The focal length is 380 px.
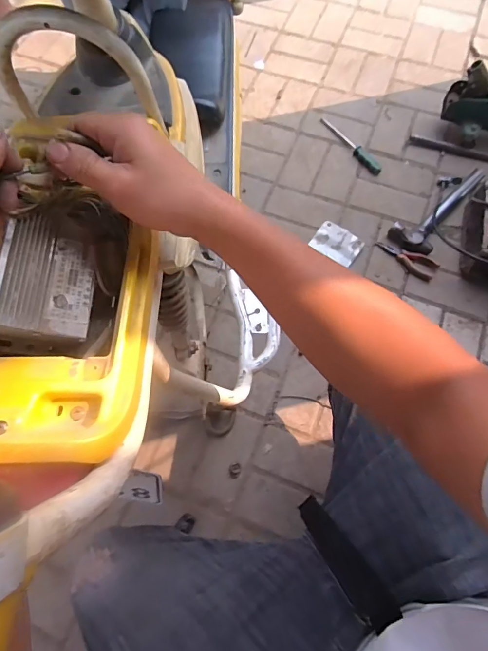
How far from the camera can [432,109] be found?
1054mm

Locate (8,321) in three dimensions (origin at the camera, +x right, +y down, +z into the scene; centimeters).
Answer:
(-17.2, -0.3, 27.6)

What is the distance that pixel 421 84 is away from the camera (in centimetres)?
112.3

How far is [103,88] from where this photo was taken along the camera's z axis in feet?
1.39

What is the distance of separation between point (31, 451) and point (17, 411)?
3.6cm

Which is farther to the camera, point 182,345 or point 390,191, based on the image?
point 390,191

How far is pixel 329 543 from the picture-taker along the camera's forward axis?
17.37 inches

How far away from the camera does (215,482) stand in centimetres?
76.2

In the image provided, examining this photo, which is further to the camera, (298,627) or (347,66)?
(347,66)

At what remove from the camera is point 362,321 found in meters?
0.28

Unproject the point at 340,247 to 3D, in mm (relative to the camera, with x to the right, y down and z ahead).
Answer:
(236, -192, 925)

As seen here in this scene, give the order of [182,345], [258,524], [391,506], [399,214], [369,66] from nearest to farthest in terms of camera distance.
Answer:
[391,506] → [182,345] → [258,524] → [399,214] → [369,66]

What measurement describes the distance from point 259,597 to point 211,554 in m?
0.09

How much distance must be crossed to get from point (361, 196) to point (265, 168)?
266mm

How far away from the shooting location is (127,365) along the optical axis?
28.0 centimetres

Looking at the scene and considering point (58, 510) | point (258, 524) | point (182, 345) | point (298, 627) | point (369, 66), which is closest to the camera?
point (58, 510)

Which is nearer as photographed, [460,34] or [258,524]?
[258,524]

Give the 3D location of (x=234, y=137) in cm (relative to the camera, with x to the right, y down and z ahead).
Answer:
(-1.6, -33.4, 67.1)

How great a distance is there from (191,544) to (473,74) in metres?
1.17

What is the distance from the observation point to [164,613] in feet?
1.42

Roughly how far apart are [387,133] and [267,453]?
3.002 feet

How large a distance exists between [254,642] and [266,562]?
0.254ft

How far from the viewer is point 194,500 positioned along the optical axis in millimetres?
752
